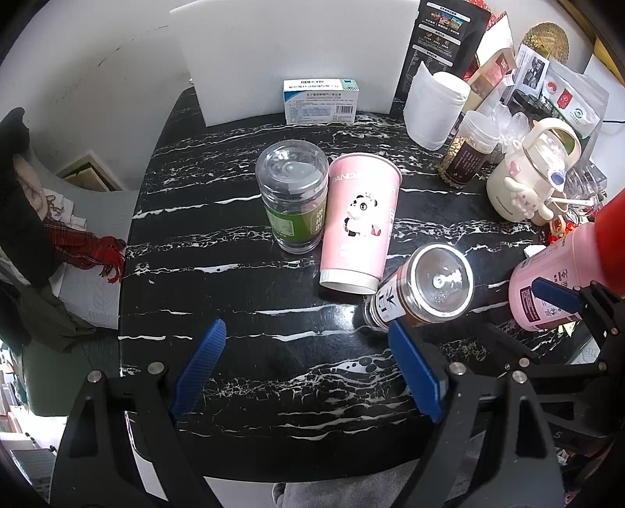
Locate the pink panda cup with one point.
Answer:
(361, 227)

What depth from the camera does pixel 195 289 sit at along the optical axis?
27.0 cm

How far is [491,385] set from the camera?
5.6cm

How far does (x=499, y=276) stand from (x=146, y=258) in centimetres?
51.1

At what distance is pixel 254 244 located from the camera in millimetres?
291

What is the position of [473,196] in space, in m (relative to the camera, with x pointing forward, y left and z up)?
(0.321, -0.273, 0.089)

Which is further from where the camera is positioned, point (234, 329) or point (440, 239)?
point (440, 239)

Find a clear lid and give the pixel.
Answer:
(424, 289)

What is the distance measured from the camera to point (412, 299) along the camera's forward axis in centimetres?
15.0

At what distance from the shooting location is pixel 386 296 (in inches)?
7.58

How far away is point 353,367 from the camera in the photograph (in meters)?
0.237

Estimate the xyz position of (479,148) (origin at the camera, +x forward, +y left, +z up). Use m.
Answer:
(0.240, -0.230, 0.137)

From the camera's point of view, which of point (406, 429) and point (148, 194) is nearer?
point (406, 429)

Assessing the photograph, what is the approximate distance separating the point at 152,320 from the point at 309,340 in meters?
0.203

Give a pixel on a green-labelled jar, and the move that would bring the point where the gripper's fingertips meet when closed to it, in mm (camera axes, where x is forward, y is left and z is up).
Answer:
(295, 203), offset (53, 9, 71)

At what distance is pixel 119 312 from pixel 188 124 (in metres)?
0.365

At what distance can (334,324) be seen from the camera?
0.835 feet

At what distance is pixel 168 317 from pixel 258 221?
0.171 metres

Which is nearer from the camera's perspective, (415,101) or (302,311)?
(302,311)

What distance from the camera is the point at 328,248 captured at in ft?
0.760
